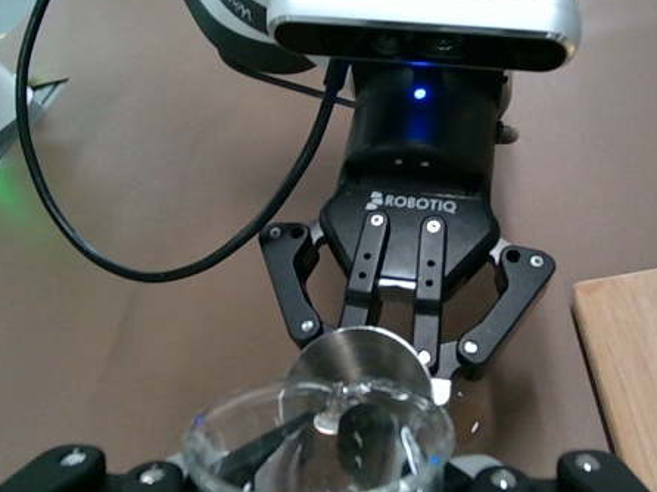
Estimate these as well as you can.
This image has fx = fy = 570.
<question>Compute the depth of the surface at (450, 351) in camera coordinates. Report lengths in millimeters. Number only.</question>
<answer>204</answer>
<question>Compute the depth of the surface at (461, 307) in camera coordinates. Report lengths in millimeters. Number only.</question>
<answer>354</answer>
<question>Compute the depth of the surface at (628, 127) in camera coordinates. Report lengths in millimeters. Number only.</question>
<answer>405</answer>
